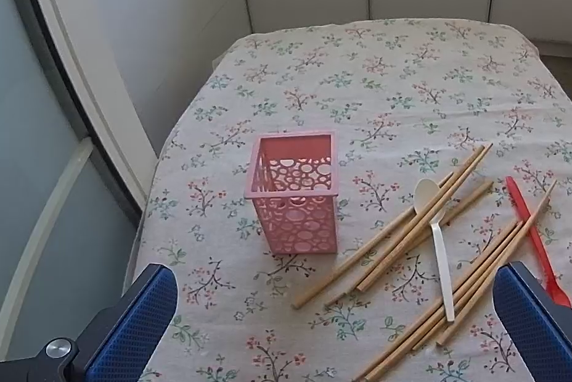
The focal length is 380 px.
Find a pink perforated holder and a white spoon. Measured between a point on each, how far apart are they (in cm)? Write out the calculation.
Pink perforated holder: pixel (302, 211), depth ~ 32.7 cm
White spoon: pixel (425, 192), depth ~ 40.8 cm
Offset in the image plane ~ 12.7 cm
Depth offset = 40.8 - 32.7 = 8.1 cm
Total distance = sqrt(offset in the image plane**2 + depth offset**2) = sqrt(12.7**2 + 8.1**2) = 15.1 cm
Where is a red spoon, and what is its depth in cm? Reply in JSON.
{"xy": [542, 253], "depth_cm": 34.7}
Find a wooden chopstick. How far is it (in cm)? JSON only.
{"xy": [473, 161], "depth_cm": 42.6}
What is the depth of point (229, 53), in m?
0.69
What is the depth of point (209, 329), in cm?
32.0
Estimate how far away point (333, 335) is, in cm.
31.6
